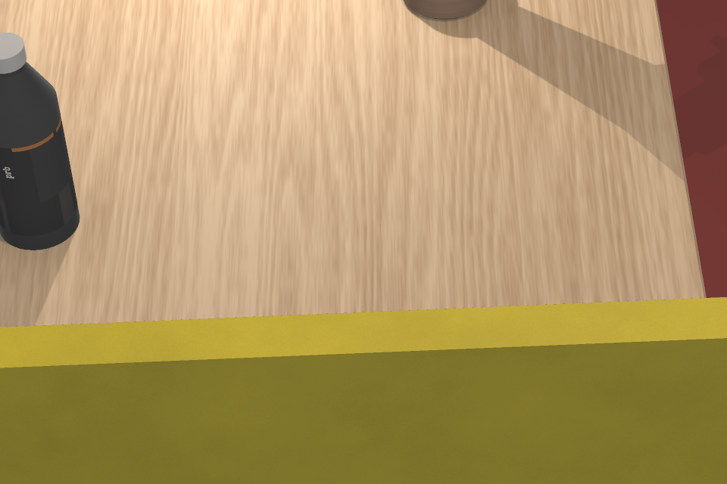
Prompt: How much deeper does the spot at column 38, row 49 sit in the image than the spot at column 198, row 406? In meters, please.
Response: The spot at column 38, row 49 is more remote from the camera than the spot at column 198, row 406 by 1.04 m.

Prompt: Give me the depth of the spot at column 42, row 190. In meters, please.
Response: Along the camera's viewing axis, the spot at column 42, row 190 is 1.64 m out.

Prompt: Which one is farther, camera-wise: the spot at column 17, row 23 or the spot at column 5, row 92?
Response: In this photo, of the spot at column 17, row 23 and the spot at column 5, row 92, the more distant one is the spot at column 17, row 23.

Prompt: Could you estimate how far the spot at column 25, row 215 is from the camera? In meters, please.
Response: The camera's distance to the spot at column 25, row 215 comes out to 1.65 m.

